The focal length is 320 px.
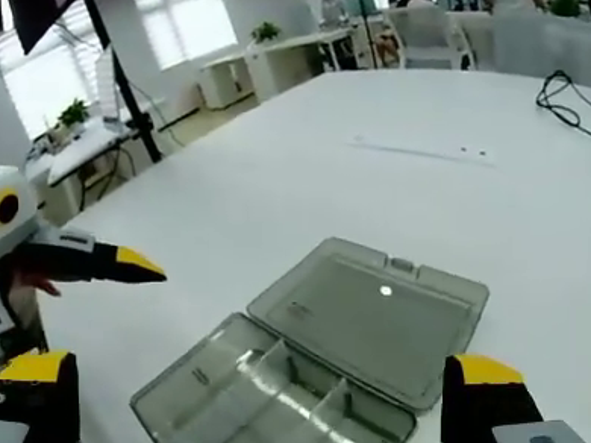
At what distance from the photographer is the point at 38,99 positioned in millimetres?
3114

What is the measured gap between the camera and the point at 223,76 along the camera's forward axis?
435.9 cm

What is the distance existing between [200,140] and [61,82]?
419.2 cm

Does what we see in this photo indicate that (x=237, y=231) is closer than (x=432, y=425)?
No

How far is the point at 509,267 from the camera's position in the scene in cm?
25.5

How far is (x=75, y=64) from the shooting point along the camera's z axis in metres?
3.326

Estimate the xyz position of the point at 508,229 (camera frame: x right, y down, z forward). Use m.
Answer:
(0.232, 0.010, 0.292)

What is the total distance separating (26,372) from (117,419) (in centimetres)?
22.1

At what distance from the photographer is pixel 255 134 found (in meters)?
0.743

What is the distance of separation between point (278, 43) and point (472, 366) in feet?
13.966

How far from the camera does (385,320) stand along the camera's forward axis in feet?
0.747

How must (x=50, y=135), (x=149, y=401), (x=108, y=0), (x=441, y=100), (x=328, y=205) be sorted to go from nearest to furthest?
(x=149, y=401)
(x=328, y=205)
(x=441, y=100)
(x=50, y=135)
(x=108, y=0)

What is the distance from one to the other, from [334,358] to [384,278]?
8.7 centimetres

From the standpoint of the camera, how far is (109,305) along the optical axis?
13.82 inches

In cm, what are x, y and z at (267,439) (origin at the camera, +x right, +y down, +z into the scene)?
(-1.6, 15.4, 18.9)

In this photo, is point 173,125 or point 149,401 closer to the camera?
point 149,401

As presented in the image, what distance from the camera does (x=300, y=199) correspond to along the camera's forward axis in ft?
1.464

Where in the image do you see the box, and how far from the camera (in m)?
(373,308), 0.240 m
